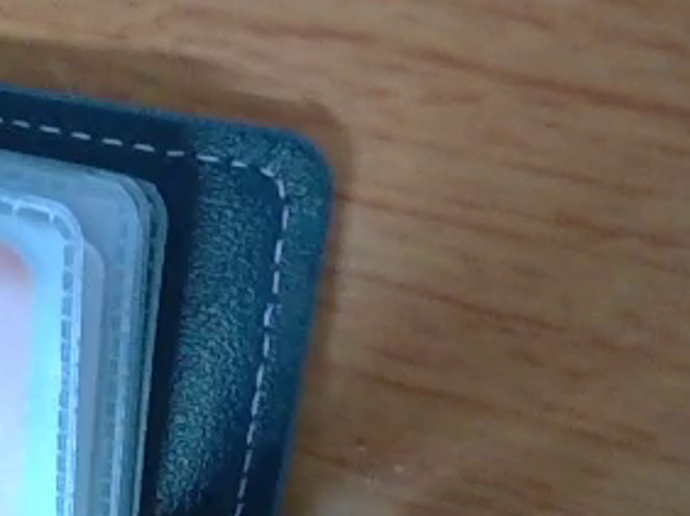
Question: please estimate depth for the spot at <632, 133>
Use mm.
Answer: 79 millimeters

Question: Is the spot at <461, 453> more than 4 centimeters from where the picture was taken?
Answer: yes

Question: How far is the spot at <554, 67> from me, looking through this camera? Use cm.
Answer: 7.9 centimeters

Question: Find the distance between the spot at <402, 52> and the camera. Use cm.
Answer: 8.1 centimeters

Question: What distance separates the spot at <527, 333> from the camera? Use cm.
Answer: 8.5 centimeters

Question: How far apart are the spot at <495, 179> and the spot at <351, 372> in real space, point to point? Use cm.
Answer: 2.2 centimeters

